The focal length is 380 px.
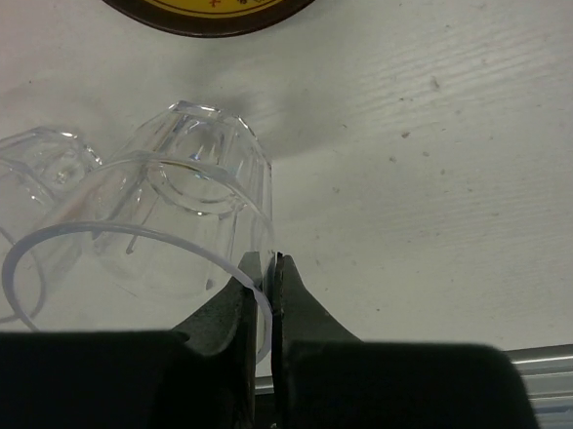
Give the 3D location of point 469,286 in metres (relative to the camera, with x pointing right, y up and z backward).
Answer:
(0.123, -0.049, -0.255)

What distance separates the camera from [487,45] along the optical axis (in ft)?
0.587

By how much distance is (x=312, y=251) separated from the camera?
0.840 feet

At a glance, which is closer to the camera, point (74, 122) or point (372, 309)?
point (74, 122)

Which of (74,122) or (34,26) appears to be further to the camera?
(74,122)

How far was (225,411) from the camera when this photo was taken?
6.1cm

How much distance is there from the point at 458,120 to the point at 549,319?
16.6 cm

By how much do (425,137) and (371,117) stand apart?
3.2 centimetres

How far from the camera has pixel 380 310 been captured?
277 mm

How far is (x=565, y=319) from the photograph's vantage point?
0.853 ft

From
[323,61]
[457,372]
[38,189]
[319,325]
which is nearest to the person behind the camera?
[457,372]

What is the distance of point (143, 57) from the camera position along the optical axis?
0.662ft

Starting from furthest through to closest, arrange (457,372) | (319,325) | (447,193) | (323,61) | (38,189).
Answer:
1. (38,189)
2. (447,193)
3. (323,61)
4. (319,325)
5. (457,372)

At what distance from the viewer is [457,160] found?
0.211 metres

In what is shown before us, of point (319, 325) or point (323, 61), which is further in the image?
point (323, 61)

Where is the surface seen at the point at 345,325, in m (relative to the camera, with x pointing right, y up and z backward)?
(0.045, -0.084, -0.290)

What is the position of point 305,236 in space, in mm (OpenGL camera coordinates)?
(12, -14, -250)

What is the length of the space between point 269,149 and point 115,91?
93mm

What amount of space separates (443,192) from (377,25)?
10.0 centimetres

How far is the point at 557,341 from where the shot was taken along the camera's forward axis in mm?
271

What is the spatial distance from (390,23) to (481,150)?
0.084m

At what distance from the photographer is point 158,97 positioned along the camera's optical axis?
0.213 m

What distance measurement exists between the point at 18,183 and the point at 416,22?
25.9 centimetres
